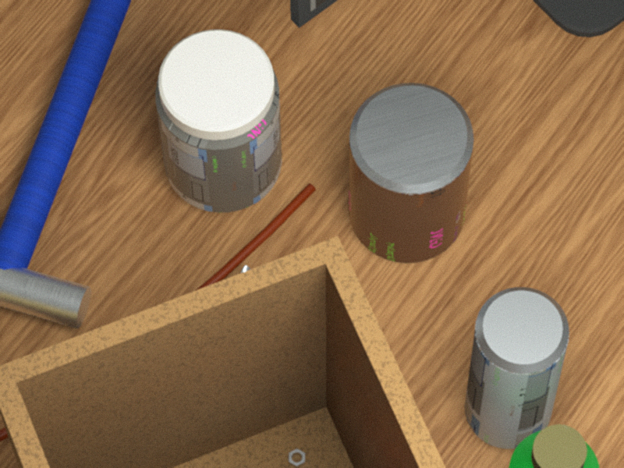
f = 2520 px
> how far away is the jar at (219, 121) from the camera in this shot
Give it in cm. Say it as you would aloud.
one hundred fifty centimetres
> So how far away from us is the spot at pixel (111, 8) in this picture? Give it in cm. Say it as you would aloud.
one hundred sixty-three centimetres
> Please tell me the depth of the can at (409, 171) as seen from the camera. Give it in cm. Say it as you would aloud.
one hundred forty-nine centimetres
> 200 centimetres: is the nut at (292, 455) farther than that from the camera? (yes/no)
no
